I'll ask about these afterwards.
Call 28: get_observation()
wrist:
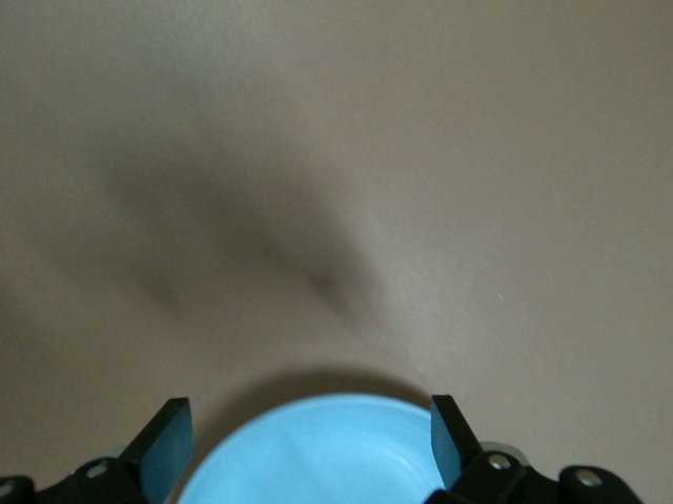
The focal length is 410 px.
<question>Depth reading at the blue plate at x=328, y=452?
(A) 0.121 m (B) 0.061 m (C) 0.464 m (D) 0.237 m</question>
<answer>D</answer>
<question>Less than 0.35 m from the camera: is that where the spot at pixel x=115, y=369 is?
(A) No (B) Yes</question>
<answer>B</answer>
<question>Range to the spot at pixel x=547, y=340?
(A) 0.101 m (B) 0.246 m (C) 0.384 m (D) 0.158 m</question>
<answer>B</answer>
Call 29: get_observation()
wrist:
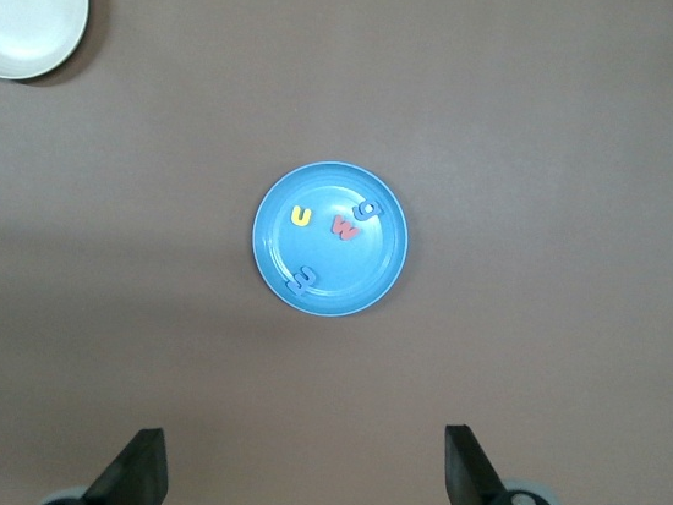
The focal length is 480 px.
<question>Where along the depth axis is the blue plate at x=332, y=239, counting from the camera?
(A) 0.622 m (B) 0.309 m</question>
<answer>A</answer>
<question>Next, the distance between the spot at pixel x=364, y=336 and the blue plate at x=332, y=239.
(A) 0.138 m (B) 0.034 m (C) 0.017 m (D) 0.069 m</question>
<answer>A</answer>
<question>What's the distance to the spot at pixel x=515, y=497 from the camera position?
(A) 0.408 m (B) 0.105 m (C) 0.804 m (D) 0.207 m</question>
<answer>B</answer>
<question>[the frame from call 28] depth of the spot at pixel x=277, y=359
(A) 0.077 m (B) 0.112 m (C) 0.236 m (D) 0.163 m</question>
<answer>C</answer>
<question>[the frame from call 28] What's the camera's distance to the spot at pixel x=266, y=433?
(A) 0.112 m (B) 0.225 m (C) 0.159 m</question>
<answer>B</answer>
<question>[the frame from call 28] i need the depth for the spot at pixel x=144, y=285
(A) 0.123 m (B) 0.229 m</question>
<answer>B</answer>
